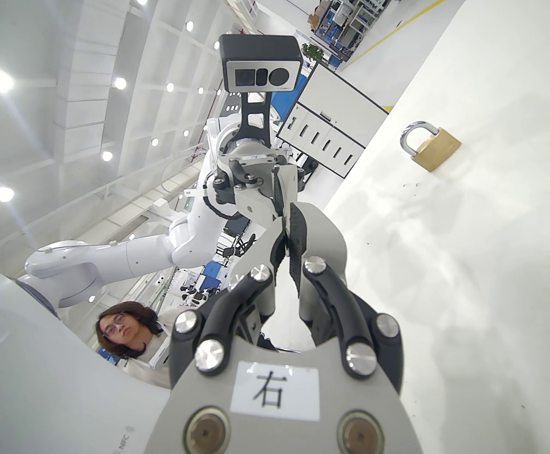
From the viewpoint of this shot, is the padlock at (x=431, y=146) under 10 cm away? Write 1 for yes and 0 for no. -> 0
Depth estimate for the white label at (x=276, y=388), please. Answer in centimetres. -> 5.7 cm.
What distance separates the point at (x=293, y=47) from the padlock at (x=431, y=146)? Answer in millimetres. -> 197 mm.
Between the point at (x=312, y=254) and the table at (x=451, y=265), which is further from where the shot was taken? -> The table at (x=451, y=265).
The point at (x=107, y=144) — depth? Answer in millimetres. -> 4528 mm.
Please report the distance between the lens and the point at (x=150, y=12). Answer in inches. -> 141.8 in.
